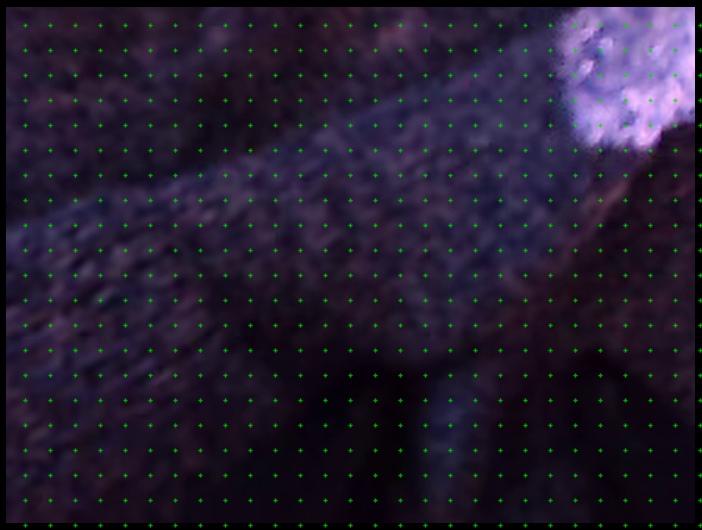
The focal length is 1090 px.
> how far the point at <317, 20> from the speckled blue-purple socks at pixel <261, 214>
Roughly 0.023m
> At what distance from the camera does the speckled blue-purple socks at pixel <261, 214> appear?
Roughly 0.119m
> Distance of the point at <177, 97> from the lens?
Roughly 0.126m
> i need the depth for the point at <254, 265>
Roughly 0.119m
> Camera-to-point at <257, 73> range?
Roughly 0.125m
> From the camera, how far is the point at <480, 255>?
Roughly 0.117m
